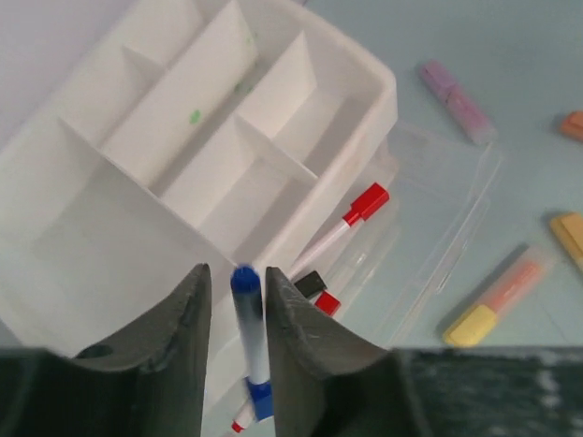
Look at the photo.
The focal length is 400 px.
> Would it be wrong to say the gripper is to the left of the pink highlighter at x=472, y=119 in the wrist camera image?
1) no
2) yes
1) no
> With a dark bar growing down from the image's top, would the pink highlighter at x=472, y=119 stay uncovered longer than the yellow highlighter at x=579, y=240?
1) no
2) yes
1) no
> Sweeping the yellow highlighter at x=579, y=240 closer to the pink highlighter at x=472, y=119: fingers go on which side of the yellow highlighter at x=579, y=240, left or right, in the camera view?
1) left
2) right
2) right
> If you slide a card upward over the picture from the bottom, which of the pink highlighter at x=472, y=119 or the orange highlighter at x=516, y=283 disappears later?
1) the orange highlighter
2) the pink highlighter
2) the pink highlighter
